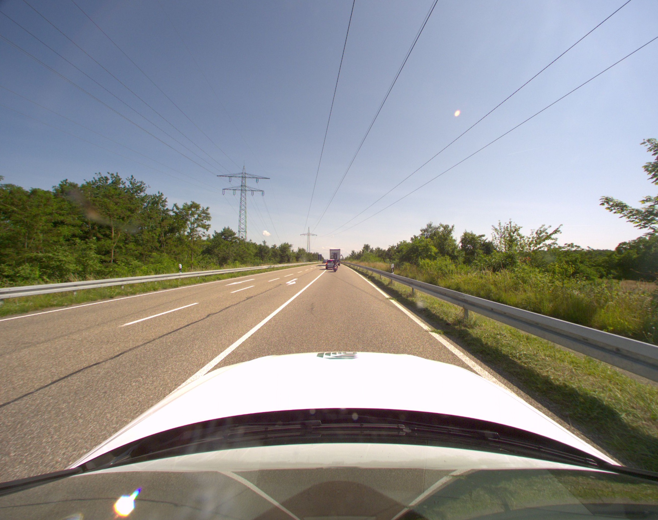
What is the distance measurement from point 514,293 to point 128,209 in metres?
30.3

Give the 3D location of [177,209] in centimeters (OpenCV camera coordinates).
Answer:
(-1856, -578, 2935)

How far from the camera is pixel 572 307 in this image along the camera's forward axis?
6551mm

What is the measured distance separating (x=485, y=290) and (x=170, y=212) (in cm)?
3575

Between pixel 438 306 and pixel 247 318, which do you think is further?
pixel 438 306

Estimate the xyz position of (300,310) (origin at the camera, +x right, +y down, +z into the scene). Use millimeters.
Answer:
(-1000, 1539, 7433)

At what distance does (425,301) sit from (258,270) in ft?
79.7

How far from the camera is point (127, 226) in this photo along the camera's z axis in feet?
75.2

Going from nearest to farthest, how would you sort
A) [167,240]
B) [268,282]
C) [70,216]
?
[268,282], [70,216], [167,240]

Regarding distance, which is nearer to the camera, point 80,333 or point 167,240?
point 80,333

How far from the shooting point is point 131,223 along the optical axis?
2348cm

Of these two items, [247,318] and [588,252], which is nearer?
[247,318]

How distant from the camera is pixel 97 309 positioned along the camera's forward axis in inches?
312

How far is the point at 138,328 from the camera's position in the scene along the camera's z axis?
5.56 meters

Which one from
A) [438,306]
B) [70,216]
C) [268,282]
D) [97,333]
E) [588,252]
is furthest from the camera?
[588,252]

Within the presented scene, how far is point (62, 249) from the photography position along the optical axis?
15.6 metres

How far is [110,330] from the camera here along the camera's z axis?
540 centimetres

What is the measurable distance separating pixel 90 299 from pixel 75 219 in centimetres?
1354

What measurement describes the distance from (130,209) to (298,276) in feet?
55.2

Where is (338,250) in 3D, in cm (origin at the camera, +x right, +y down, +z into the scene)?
(111, -182, 5979)

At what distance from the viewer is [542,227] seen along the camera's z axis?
18.8 metres

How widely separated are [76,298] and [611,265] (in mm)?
70223

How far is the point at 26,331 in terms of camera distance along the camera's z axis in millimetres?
5438
